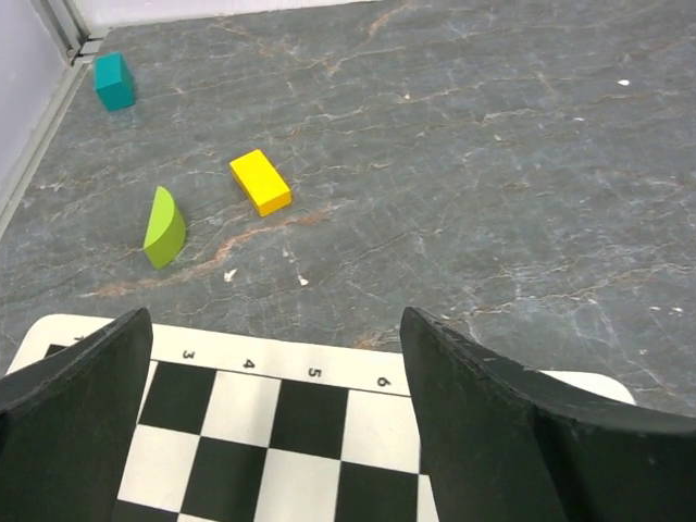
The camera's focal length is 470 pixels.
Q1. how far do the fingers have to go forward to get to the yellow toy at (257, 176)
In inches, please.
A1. 6.9 inches forward.

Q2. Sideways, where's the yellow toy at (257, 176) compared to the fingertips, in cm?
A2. 1.5 centimetres to the left to line up with the yellow toy at (257, 176).

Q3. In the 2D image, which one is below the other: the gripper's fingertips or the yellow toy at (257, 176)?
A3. The gripper's fingertips appear below the yellow toy at (257, 176) in the 2D image.

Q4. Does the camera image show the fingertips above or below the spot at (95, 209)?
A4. In the camera image, the fingertips are below the spot at (95, 209).

